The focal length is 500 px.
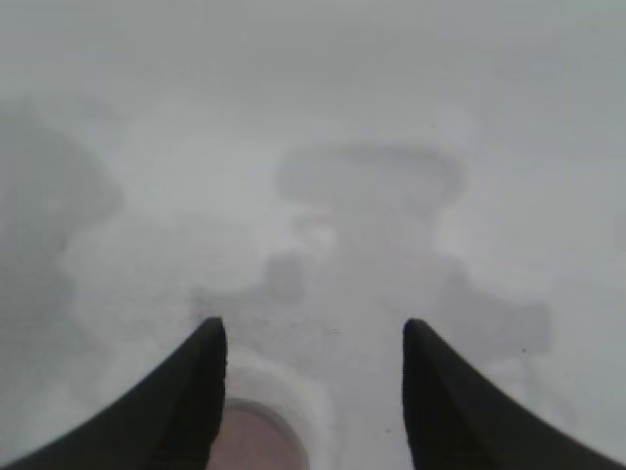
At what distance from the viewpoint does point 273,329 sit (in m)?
0.236

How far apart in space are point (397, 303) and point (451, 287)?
2.5 cm

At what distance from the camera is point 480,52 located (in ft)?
0.754

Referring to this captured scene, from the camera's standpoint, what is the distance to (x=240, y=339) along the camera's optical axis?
23.7cm

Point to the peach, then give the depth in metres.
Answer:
[257,442], 0.214 metres

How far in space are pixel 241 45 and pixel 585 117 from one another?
161mm

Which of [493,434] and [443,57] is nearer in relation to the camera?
[493,434]

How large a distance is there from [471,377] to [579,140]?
17.0 cm

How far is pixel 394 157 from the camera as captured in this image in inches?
9.16

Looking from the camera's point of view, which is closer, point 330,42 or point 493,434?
point 493,434

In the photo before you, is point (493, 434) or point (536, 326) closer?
point (493, 434)

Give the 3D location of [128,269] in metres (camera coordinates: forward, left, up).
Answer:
(0.245, 0.091, -0.022)

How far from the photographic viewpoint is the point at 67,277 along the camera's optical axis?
248 millimetres

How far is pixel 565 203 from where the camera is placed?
223 mm

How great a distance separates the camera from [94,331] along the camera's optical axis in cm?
24.6

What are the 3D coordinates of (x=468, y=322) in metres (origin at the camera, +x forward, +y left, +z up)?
(0.226, -0.068, -0.044)

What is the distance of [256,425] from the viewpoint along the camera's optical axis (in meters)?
0.223

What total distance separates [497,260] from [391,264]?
0.153 feet
